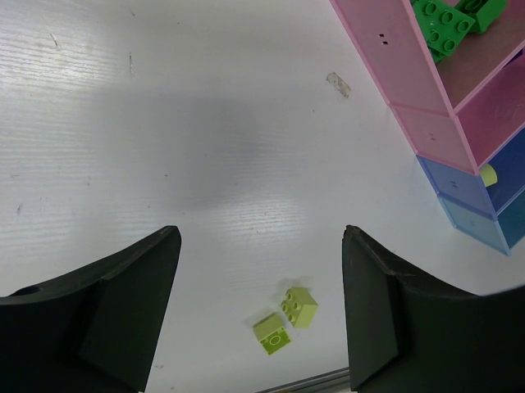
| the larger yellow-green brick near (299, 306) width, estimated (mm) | 36 |
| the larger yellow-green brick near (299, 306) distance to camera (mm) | 343 |
